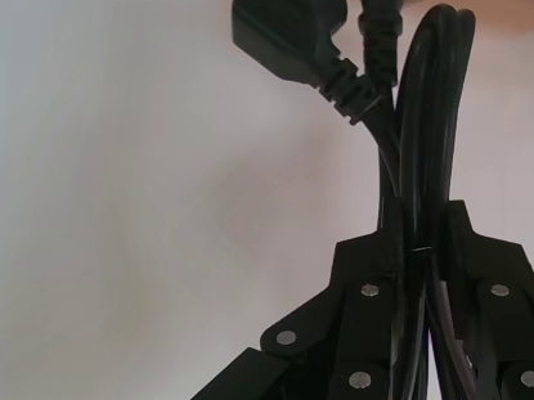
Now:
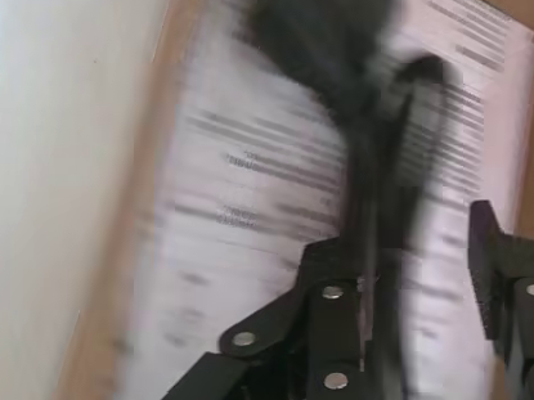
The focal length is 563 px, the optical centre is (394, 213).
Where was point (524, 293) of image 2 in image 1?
on the gripper
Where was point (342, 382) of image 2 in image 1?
on the gripper
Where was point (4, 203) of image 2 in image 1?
out of view
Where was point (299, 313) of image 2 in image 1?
on the gripper
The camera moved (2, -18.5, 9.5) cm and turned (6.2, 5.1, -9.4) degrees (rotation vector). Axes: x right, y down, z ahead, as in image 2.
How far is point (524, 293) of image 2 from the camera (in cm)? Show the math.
Same point in image 1: it moves with the camera, so can't triangulate
Depth: about 10.4 cm
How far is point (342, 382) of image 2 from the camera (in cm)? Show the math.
Same point in image 1: it moves with the camera, so can't triangulate
Depth: about 8.3 cm
